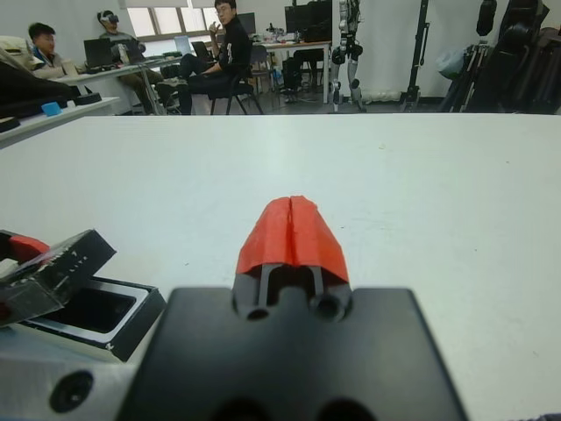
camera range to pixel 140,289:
7.6 in
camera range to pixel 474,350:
6.1 in
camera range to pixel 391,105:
107.6 in
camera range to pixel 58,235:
11.6 in
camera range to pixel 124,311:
7.0 in
